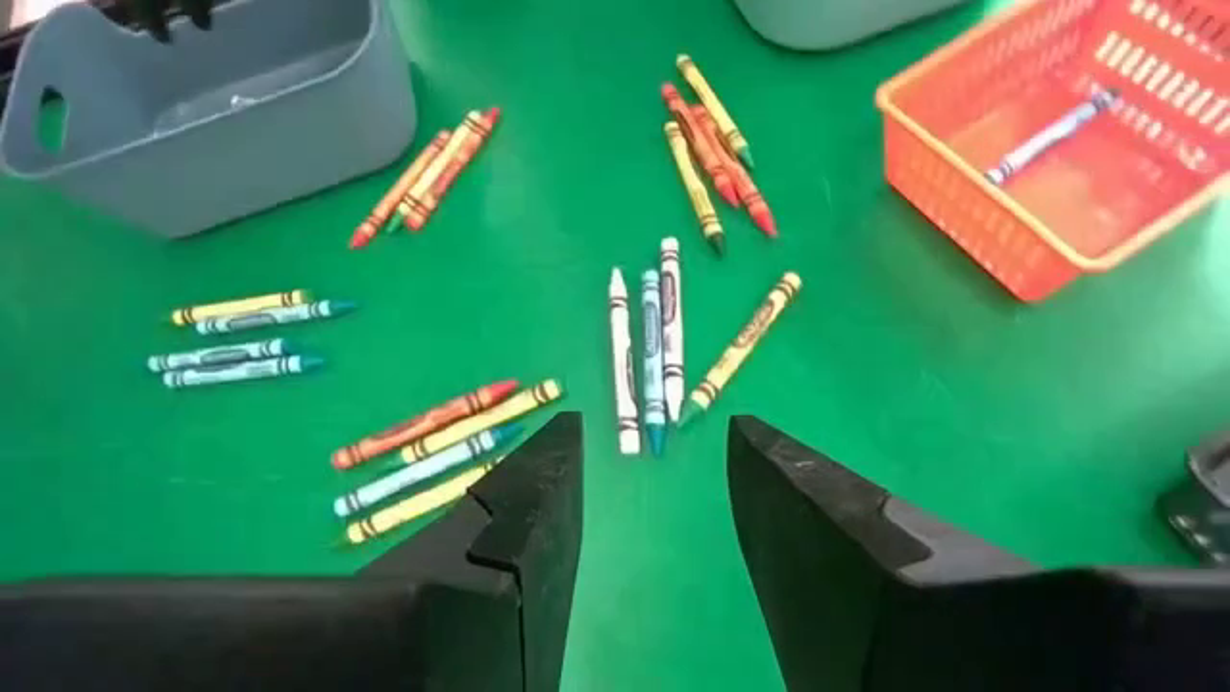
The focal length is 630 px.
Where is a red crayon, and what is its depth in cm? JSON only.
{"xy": [489, 395], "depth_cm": 29.3}
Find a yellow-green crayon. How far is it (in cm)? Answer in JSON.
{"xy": [788, 287], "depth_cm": 29.1}
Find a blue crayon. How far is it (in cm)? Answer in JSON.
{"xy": [650, 296], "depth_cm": 29.9}
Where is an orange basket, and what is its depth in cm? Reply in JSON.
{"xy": [1129, 175], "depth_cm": 29.0}
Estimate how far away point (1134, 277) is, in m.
0.272
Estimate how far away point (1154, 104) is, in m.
0.299
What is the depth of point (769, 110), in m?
0.345
